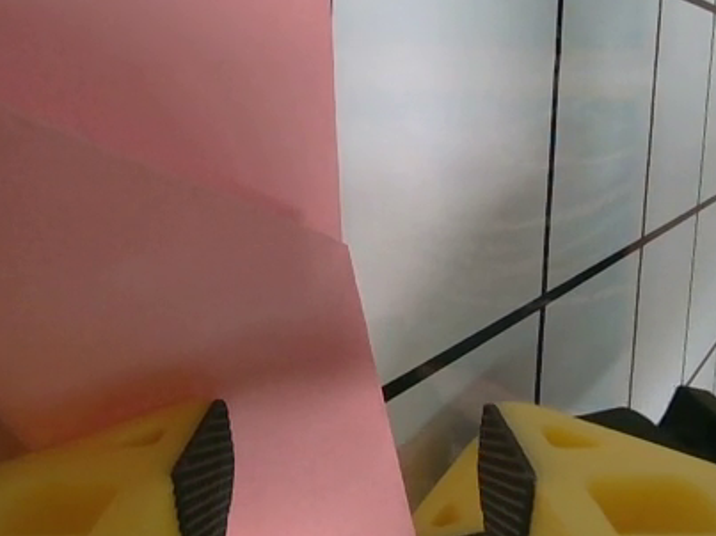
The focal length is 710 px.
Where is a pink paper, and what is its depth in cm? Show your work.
Position in the image: (93, 288)
Edges: (7, 421), (193, 185)
Size in the image = sqrt((193 - 7)^2 + (421 - 185)^2) = 300 px
Actual size: about 3.6 cm
Distance = focal length * actual size / size in the image = 710 * 3.6 / 300 = 8.5 cm
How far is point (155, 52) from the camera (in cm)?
8.9
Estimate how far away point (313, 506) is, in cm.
12.1
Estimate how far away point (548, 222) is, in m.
0.198
